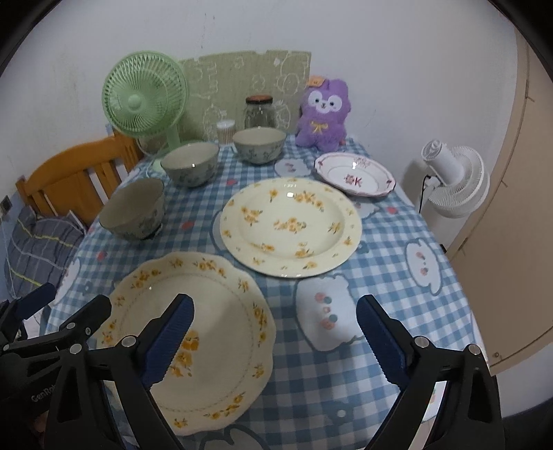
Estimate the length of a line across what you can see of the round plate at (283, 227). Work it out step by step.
Physical size ≈ 19.9 cm
Edges: (220, 227), (361, 227)
Apparent size = 361 - 220 = 141 px
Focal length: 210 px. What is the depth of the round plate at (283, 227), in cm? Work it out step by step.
Distance = focal length · physical size / apparent size = 210 · 19.9 / 141 = 29.6 cm
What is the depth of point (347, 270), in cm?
27.6
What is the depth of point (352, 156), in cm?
45.7
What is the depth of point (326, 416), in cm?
15.2
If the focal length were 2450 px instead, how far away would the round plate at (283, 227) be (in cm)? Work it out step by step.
Distance = focal length · physical size / apparent size = 2450 · 19.9 / 141 = 345.8 cm
